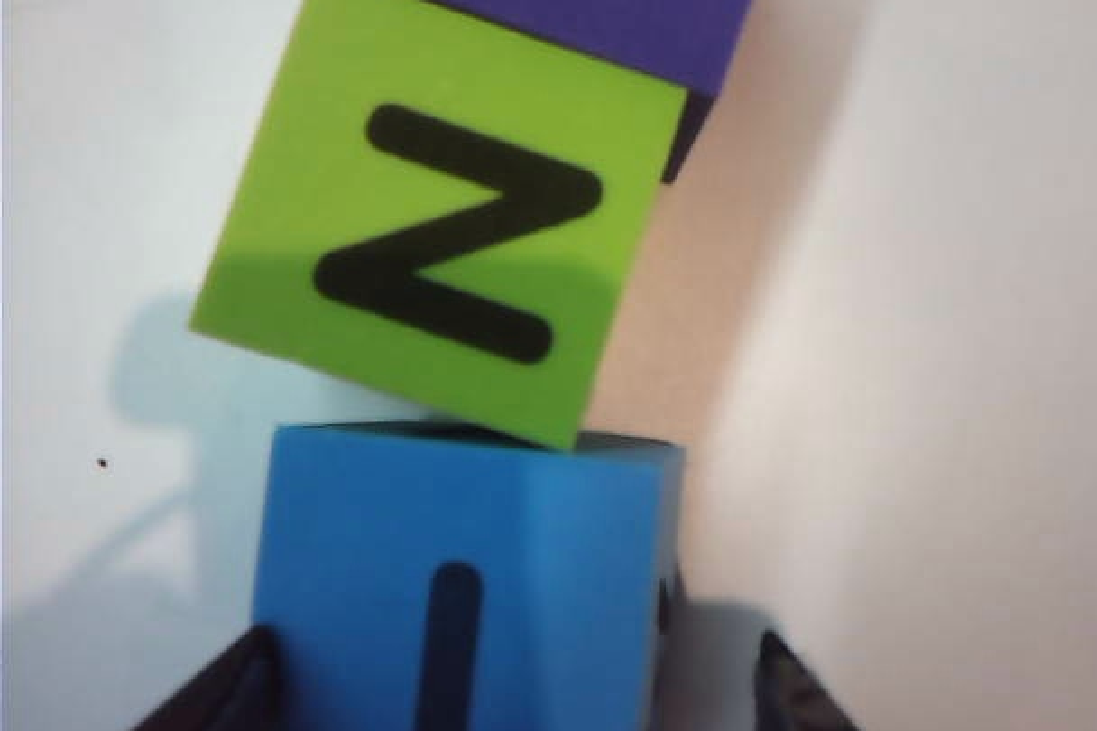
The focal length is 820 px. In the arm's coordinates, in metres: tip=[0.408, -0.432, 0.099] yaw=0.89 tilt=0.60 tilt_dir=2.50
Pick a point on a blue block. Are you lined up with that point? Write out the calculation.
Blue block: at (462, 594)
Spot straight below the gripper: (515, 654)
Offset right in the picture: about -0.007 m
Offset up in the picture: about 0.007 m
Picture right, in the arm's axes = (cos(yaw), sin(yaw)) = (cos(0.89), sin(0.89)) = (0.629, 0.777)
Picture up, in the arm's axes = (-sin(yaw), cos(yaw)) = (-0.777, 0.629)
Move = offset right * picture right + offset up * picture up = -0.007 * (0.629, 0.777) + 0.007 * (-0.777, 0.629) = (-0.010, -0.001) m
Goal = tip + move = (0.408, -0.432) + (-0.010, -0.001) = (0.398, -0.433) m
Distance to move = sqrt((-0.010)^2 + (-0.001)^2) = 0.010 m
Lined up (within 0.02 m)? 0.010 < 0.02, so yes
